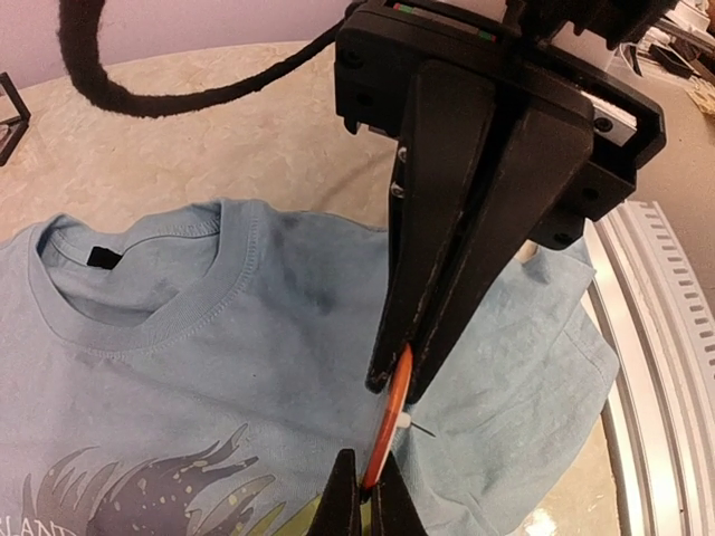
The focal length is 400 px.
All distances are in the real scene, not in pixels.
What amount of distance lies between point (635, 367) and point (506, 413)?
0.315 ft

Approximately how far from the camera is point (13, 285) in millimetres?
199

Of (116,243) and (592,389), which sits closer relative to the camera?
(592,389)

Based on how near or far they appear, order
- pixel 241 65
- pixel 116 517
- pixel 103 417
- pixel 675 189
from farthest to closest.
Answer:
1. pixel 241 65
2. pixel 675 189
3. pixel 103 417
4. pixel 116 517

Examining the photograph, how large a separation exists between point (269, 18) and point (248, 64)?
0.460 ft

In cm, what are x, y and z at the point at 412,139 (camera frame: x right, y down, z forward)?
(1.2, -2.9, 8.4)

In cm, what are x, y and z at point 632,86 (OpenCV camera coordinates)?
(36.7, -24.3, 39.9)

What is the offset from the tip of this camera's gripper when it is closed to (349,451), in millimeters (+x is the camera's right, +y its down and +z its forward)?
(-4, -6, -5)

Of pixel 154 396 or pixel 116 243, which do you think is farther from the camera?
pixel 116 243

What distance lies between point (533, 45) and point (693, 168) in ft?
1.274

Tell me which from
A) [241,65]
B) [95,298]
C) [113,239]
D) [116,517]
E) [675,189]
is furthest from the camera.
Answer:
[241,65]

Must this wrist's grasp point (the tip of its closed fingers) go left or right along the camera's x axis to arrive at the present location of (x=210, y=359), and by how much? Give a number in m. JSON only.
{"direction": "left", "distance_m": 0.075}

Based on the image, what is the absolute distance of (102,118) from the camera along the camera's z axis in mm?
312

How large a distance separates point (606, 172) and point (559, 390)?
124 millimetres

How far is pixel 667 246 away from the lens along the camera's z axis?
24.4cm

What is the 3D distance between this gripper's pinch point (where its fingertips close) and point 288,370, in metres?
0.096

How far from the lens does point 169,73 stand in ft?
1.175

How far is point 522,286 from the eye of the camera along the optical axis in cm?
21.2

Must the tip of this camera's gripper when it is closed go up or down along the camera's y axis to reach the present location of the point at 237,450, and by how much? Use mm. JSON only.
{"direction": "down", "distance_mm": 32}

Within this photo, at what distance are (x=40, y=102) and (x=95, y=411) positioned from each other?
41.6 cm

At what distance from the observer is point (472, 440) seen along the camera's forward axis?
167mm

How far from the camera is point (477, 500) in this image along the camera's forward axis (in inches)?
5.90

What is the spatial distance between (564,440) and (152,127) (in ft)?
1.241

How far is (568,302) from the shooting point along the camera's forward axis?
20.7 cm

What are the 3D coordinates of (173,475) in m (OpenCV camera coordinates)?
(-0.085, 0.095, 0.151)

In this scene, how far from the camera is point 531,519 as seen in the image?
14.9 cm
